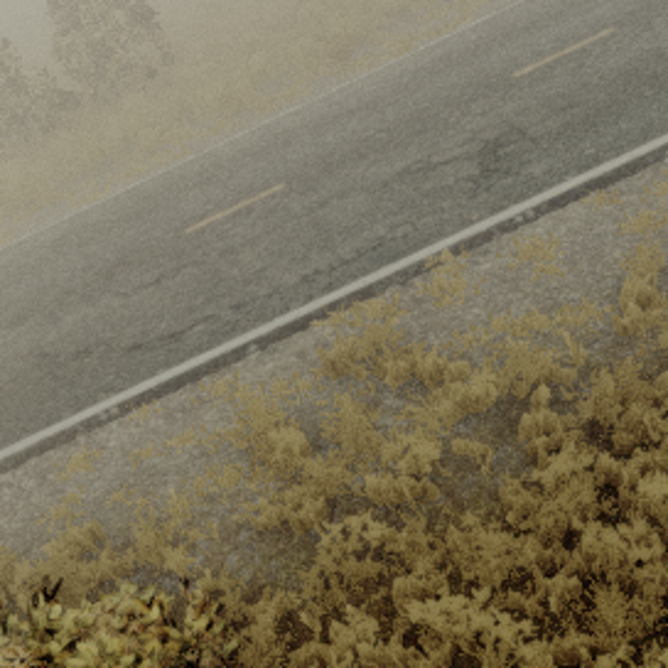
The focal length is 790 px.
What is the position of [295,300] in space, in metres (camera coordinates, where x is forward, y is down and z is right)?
(10.59, -0.35, -0.54)

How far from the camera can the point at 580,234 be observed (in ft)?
34.0

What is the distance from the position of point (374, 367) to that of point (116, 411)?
3322 mm

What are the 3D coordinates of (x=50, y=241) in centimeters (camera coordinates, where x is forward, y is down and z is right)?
(1486, -165, -536)

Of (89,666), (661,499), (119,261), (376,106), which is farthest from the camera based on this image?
(376,106)

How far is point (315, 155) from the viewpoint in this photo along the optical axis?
14.2m

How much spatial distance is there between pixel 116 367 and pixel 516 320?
5.06 m

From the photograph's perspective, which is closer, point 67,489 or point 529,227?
point 67,489

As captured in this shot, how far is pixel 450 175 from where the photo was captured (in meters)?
12.1

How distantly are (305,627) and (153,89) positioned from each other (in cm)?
1765

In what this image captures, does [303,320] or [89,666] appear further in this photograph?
[303,320]

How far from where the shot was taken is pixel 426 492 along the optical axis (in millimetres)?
7354

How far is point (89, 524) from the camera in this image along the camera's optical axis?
306 inches

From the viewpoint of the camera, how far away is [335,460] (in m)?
7.54

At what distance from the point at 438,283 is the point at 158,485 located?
13.6 ft

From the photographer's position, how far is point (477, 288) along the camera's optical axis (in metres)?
9.82

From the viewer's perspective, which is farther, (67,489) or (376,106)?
(376,106)

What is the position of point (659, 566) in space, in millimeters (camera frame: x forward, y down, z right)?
(5833, 1724, 2342)

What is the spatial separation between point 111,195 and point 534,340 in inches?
399

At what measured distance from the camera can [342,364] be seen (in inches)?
361

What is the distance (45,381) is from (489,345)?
5.89 m

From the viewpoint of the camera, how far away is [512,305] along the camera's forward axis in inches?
375

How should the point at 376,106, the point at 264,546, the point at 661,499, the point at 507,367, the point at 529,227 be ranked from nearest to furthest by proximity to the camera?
the point at 661,499
the point at 264,546
the point at 507,367
the point at 529,227
the point at 376,106
